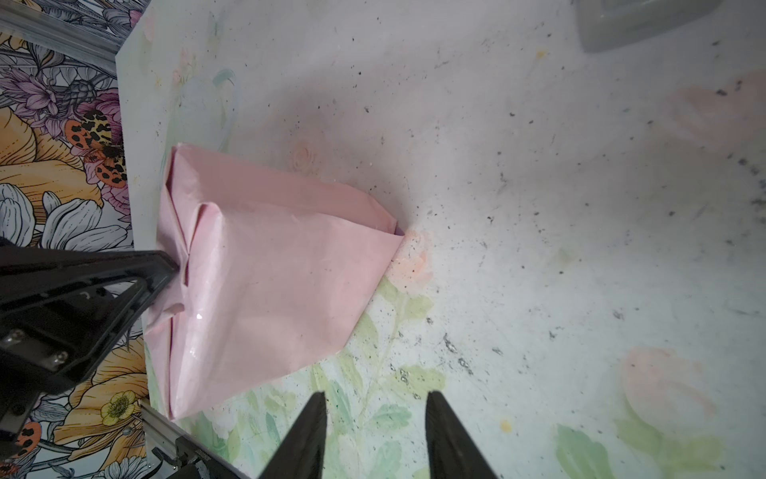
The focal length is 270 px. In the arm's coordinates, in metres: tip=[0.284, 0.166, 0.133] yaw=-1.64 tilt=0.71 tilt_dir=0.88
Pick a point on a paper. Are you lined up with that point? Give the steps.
Paper: at (269, 282)
Going straight down, the gripper lands at: (469, 315)
Offset right in the picture ≈ -0.079 m
Offset up in the picture ≈ 0.033 m
Picture right, in the arm's axes = (cos(yaw), sin(yaw)) = (cos(-1.64), sin(-1.64)) = (-0.069, -0.998)
Picture up, in the arm's axes = (-sin(yaw), cos(yaw)) = (0.998, -0.069)
Move = offset right · picture right + offset up · picture up = -0.079 · (-0.069, -0.998) + 0.033 · (0.998, -0.069) = (0.038, 0.077) m
New position = tip + move = (0.284, 0.166) + (0.038, 0.077) = (0.322, 0.243) m
Distance to move = √(0.038² + 0.077²) = 0.086 m
Lined up (within 0.02 m)? 0.086 ≥ 0.02, so no
